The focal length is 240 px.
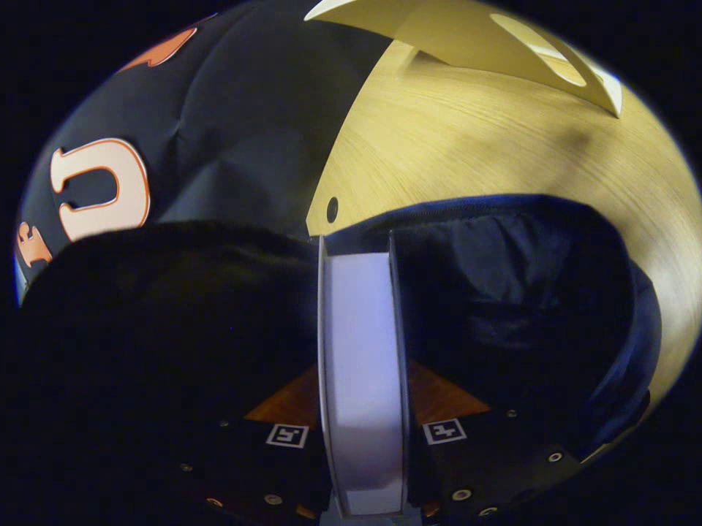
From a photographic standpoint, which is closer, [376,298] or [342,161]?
[376,298]

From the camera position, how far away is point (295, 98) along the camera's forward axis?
32.0cm

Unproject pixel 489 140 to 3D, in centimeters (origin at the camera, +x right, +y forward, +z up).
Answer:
(12.2, 15.6, 12.5)

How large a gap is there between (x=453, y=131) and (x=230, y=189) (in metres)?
0.428

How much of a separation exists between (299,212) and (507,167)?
519 millimetres

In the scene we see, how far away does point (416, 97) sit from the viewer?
231mm

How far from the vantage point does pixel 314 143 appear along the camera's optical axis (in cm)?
42.4

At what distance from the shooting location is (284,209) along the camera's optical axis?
554mm

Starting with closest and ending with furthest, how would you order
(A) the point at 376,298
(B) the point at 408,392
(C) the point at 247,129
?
1. (B) the point at 408,392
2. (A) the point at 376,298
3. (C) the point at 247,129

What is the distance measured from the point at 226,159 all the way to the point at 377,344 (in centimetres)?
44.1

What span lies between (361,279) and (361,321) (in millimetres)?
28

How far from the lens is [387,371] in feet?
0.340

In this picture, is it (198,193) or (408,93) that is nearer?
(408,93)

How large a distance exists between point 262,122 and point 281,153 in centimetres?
8.9

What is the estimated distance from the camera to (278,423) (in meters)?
0.072

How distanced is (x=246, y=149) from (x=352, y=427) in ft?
1.545

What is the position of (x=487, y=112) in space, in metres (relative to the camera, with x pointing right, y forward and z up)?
(0.125, 0.147, 0.161)

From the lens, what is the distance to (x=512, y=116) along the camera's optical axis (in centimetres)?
12.4

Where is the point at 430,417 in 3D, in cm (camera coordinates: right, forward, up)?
(3.2, 7.2, -7.1)

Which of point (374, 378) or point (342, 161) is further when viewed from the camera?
point (342, 161)

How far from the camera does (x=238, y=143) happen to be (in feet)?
1.116

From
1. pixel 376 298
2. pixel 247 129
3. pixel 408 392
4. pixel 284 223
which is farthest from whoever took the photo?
pixel 284 223

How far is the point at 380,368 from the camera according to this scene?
0.105 meters
